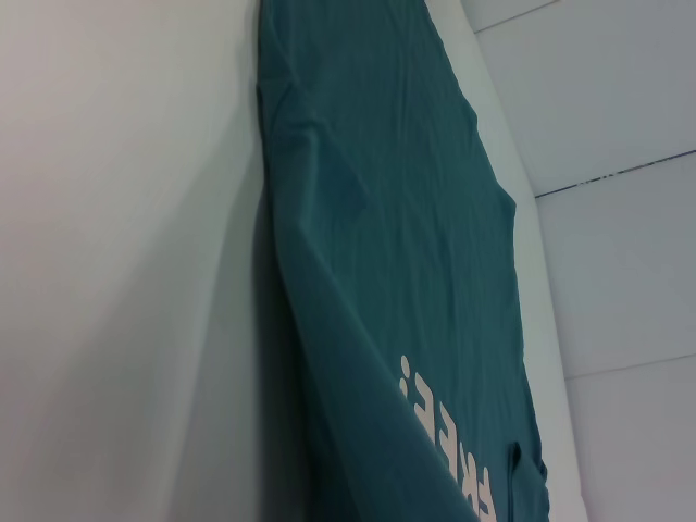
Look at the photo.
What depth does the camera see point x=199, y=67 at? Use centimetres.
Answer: 25.5 centimetres.
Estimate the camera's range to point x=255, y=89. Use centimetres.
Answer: 29.3 centimetres.
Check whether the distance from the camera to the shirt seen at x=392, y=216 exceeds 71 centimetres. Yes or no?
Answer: No.
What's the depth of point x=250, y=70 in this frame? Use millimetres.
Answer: 295 millimetres.
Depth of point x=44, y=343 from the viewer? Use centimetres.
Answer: 15.8 centimetres.
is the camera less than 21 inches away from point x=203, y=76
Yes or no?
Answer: Yes.
